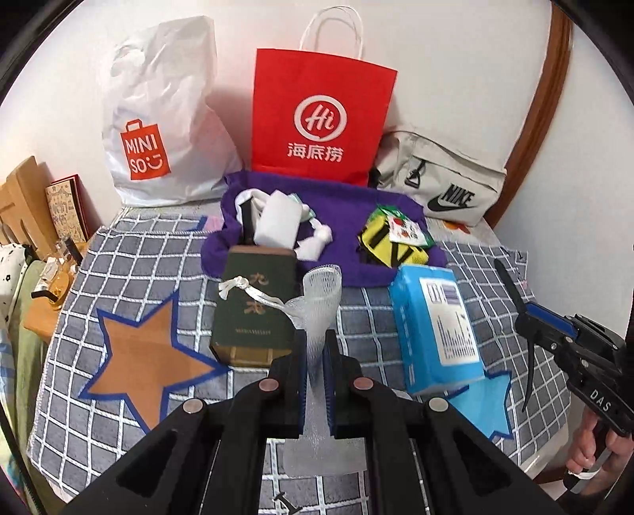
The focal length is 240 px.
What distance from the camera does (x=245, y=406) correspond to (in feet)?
0.225

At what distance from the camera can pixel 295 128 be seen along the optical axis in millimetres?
354

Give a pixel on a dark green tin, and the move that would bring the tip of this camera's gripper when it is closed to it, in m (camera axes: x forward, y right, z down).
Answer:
[253,304], offset (0.091, -0.055, -0.007)

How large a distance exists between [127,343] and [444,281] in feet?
1.334

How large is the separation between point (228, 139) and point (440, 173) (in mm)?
409

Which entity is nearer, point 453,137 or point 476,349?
point 476,349

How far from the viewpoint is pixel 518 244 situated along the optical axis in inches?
21.33

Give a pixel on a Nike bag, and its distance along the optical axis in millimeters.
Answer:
(443, 186), 425 millimeters

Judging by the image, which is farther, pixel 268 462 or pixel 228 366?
pixel 228 366

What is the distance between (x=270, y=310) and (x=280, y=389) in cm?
14.5

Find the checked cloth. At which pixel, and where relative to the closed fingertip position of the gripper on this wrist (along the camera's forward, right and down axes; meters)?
(119, 285), offset (0.135, -0.275, -0.020)

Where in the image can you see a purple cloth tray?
(340, 222)

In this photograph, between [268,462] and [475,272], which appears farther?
[475,272]

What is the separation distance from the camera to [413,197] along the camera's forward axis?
0.454 m

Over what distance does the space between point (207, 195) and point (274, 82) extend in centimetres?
22.1

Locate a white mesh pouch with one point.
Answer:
[320, 301]

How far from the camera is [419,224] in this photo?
0.408 metres

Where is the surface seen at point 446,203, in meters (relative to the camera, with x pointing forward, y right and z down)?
(0.450, 0.287, -0.155)

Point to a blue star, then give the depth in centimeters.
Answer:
[484,400], 23.9 centimeters

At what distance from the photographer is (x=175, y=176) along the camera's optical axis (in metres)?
0.315

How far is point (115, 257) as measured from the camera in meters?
0.286

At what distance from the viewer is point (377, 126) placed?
0.354m

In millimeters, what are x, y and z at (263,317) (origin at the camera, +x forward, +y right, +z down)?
(215, -44, 38)
